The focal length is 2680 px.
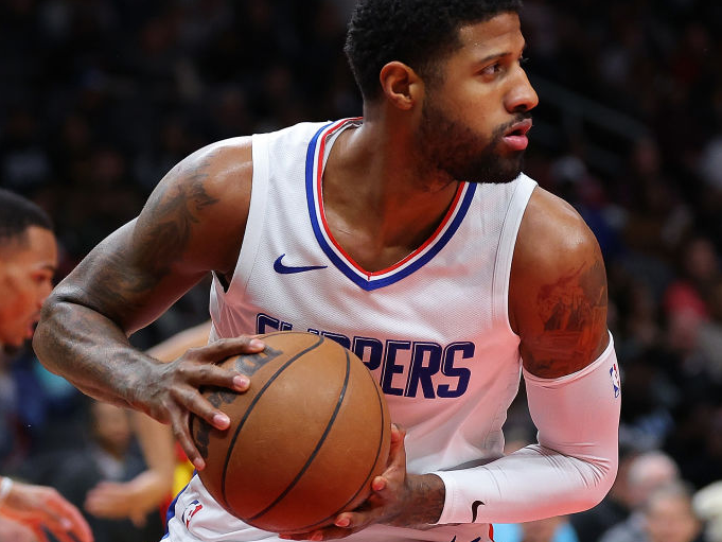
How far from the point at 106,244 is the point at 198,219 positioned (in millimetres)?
277

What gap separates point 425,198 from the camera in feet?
20.3

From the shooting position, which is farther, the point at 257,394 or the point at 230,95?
the point at 230,95

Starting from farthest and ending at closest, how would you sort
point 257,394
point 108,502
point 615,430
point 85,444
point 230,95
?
point 230,95 > point 85,444 > point 108,502 > point 615,430 > point 257,394

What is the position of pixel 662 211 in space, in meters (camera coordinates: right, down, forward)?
(2.70, -0.53, 23.99)

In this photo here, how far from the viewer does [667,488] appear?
46.9 ft

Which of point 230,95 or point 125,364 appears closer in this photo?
point 125,364

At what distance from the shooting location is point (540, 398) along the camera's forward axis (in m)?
6.33

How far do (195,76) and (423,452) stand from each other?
16.2m

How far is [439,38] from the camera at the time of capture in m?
5.89

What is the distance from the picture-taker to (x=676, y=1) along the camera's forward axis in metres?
29.4

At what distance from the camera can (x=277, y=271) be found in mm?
6148

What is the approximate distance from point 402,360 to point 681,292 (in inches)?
649

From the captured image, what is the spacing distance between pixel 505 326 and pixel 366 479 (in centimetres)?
83

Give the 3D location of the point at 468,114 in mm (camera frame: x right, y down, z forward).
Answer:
(235, -345, 5883)

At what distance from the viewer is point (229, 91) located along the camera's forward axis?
70.9ft

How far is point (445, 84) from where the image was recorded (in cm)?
591

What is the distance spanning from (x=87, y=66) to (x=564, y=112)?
244 inches

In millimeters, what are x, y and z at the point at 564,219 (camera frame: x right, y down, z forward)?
(468, -120, 6152)

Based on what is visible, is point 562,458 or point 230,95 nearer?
point 562,458

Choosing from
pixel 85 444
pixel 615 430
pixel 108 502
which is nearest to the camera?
pixel 615 430

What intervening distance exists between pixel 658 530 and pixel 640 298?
24.2 feet

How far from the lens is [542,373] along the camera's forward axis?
20.4ft
